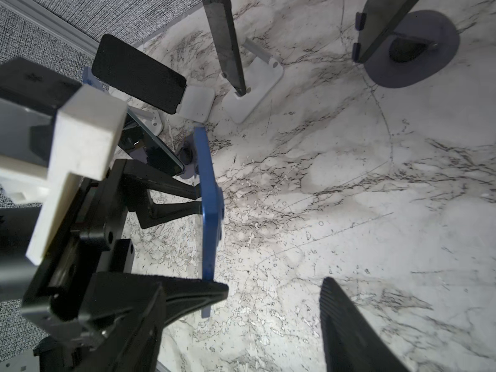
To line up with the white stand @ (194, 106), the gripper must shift left.
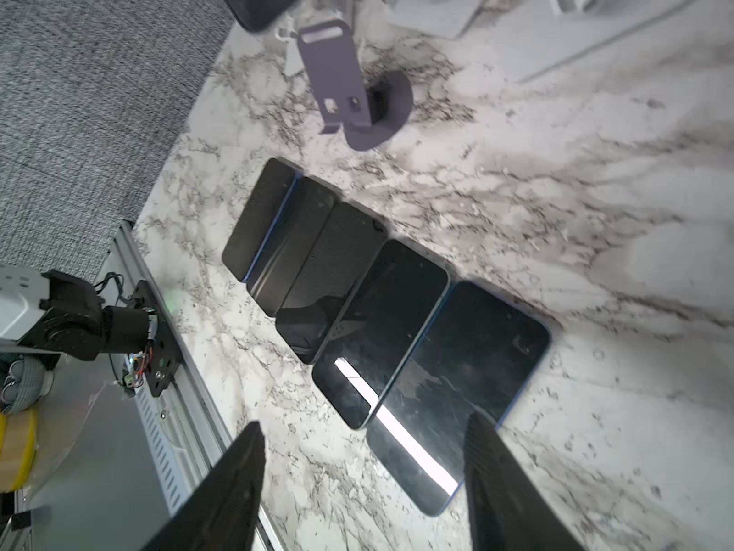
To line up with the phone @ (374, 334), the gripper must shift right.
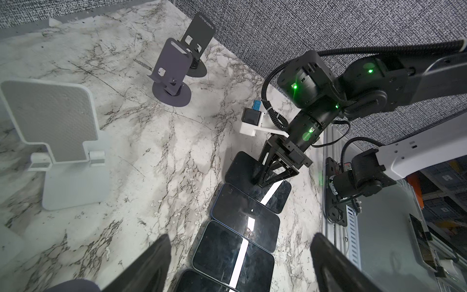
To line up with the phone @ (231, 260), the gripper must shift left.
